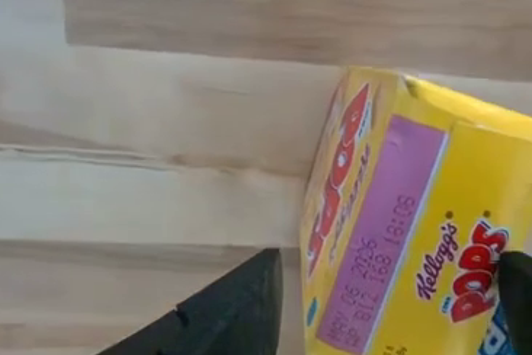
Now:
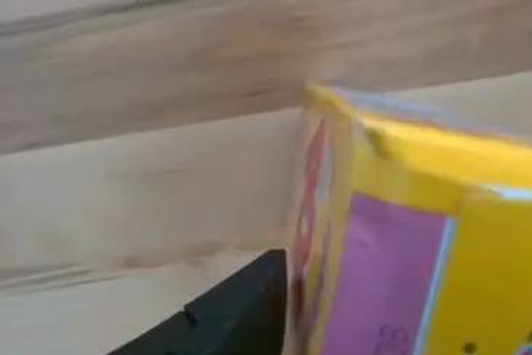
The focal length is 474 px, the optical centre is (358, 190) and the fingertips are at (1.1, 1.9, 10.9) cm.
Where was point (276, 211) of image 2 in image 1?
[302, 147]
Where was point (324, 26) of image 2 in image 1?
[375, 7]
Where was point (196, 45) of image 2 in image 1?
out of view
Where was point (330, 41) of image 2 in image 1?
[377, 20]
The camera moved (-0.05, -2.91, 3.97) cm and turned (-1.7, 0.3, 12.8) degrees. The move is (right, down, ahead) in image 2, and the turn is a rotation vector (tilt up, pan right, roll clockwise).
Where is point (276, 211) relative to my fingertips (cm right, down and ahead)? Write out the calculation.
Same point in image 1: (302, 147)
Lens distortion: small
Without the rotation = (302, 147) rotated by (1.7, -0.3, -12.8) degrees = (290, 147)
Parallax in y = 147 − 211 = -64 px
Pixels from centre = 147 − 190 = -43 px
Depth = (focal length × move down − pixels from centre × move ahead) / parallax = (474 × (-2.91) − (-43) × 3.97) / (-64) = (-1379.34 − (-170.71)) / (-64) = -1208.63 / (-64) = 18.9 cm
Right of the camera = (x − centre x) × depth / focal length = (276 − 358) × 18.9 / 474 = -3.3 cm
Down from the camera = (y − centre y) × depth / focal length = (211 − 190) × 18.9 / 474 = 0.8 cm
From the fingertips = (right, down, depth) − fingertips = (-3.3, 0.8, 18.9) − (1.1, 1.9, 10.9) = (-4.4, -1.1, 8.0) cm
Between the fingers? no
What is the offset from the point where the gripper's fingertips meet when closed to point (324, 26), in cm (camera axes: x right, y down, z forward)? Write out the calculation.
Same point in image 1: (375, 7)
Lens distortion: small
Without the rotation = (375, 7) rotated by (1.7, -0.3, -12.8) degrees = (330, -8)
Parallax in y = -8 − 26 = -34 px
Pixels from centre = -8 − 190 = -198 px
Depth = (focal length × move down − pixels from centre × move ahead) / parallax = (474 × (-2.91) − (-198) × 3.97) / (-34) = (-1379.34 − (-786.06)) / (-34) = -593.28 / (-34) = 17.4 cm
Right of the camera = (x − centre x) × depth / focal length = (324 − 358) × 17.4 / 474 = -1.2 cm
Down from the camera = (y − centre y) × depth / focal length = (26 − 190) × 17.4 / 474 = -6.0 cm
From the fingertips = (right, down, depth) − fingertips = (-1.2, -6.0, 17.4) − (1.1, 1.9, 10.9) = (-2.3, -7.9, 6.5) cm
Between the fingers? no
